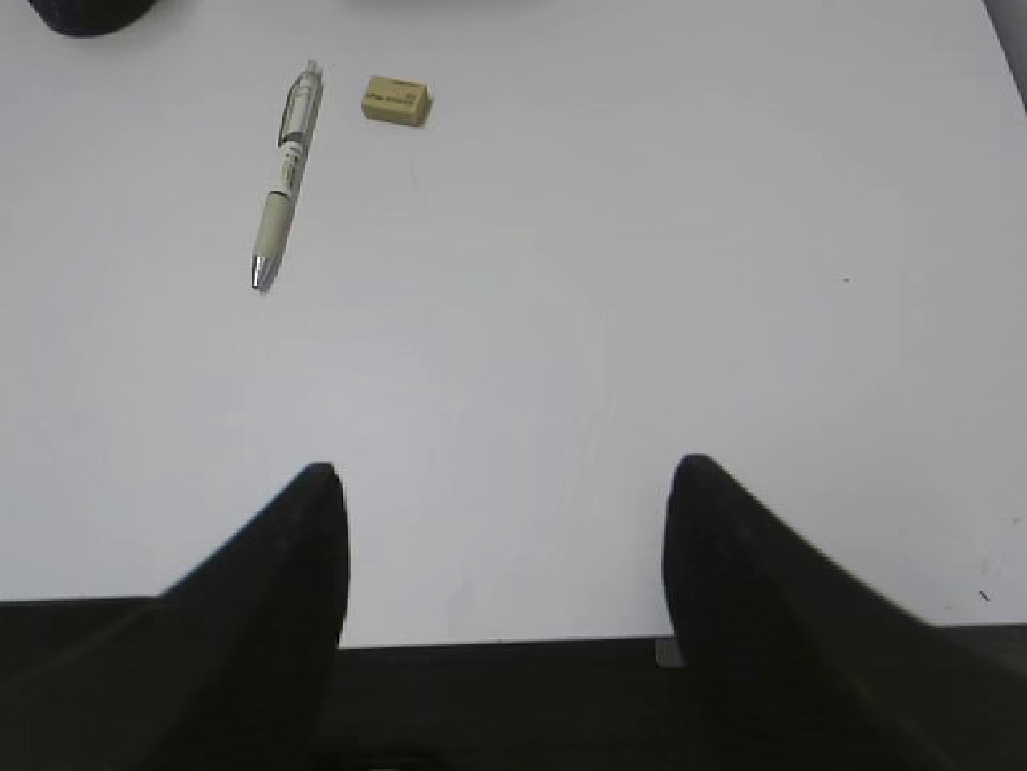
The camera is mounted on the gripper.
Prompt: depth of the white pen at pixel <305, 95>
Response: ~17.0 inches

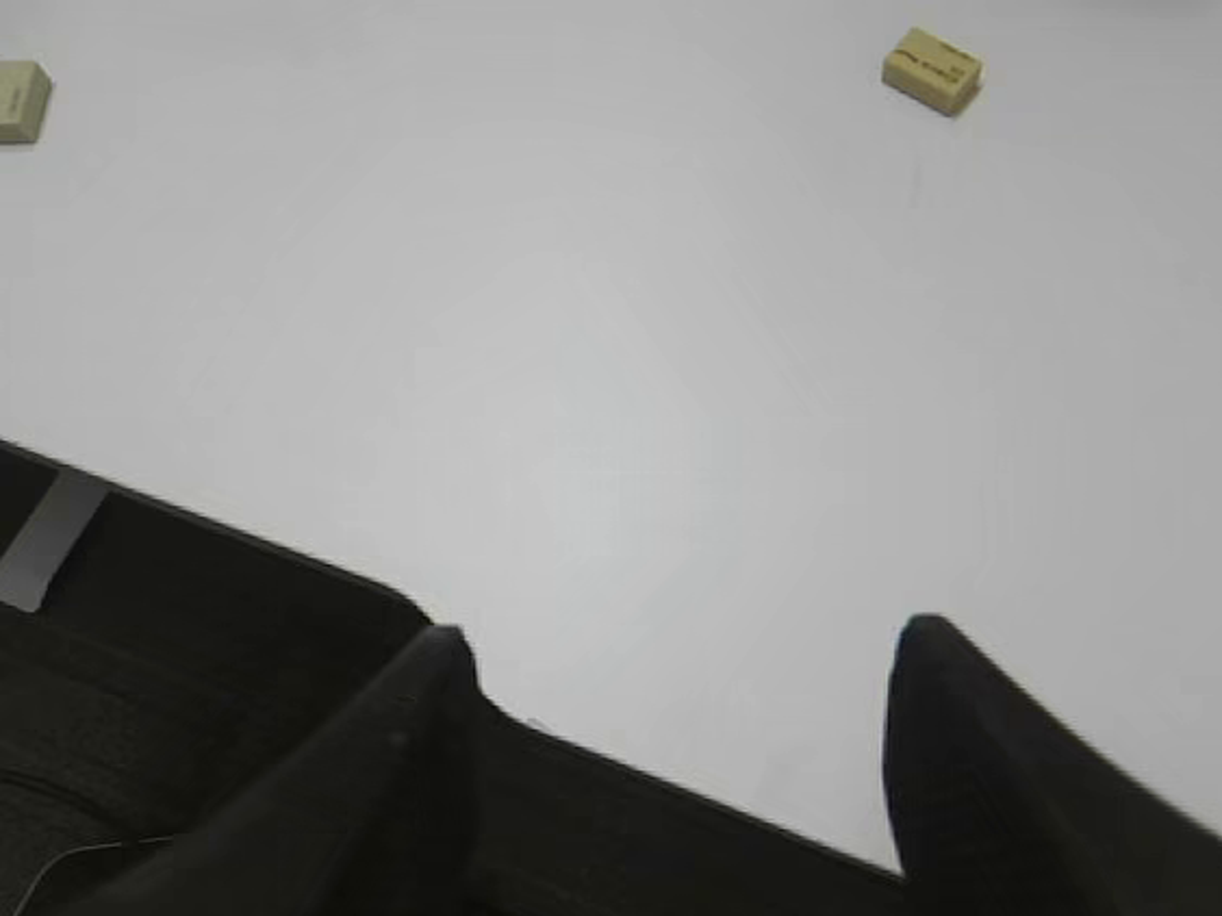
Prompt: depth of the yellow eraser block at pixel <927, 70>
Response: ~15.6 inches

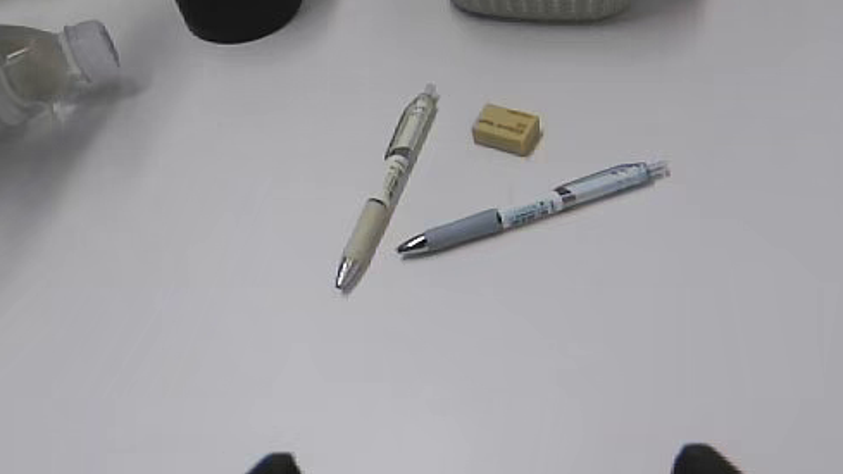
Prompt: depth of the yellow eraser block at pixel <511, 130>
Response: ~17.6 inches

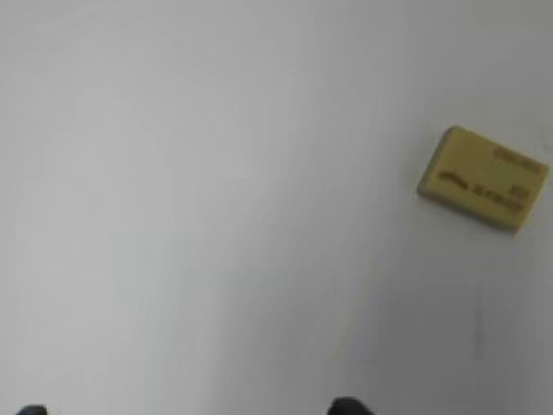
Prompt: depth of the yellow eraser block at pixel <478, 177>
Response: ~8.1 inches

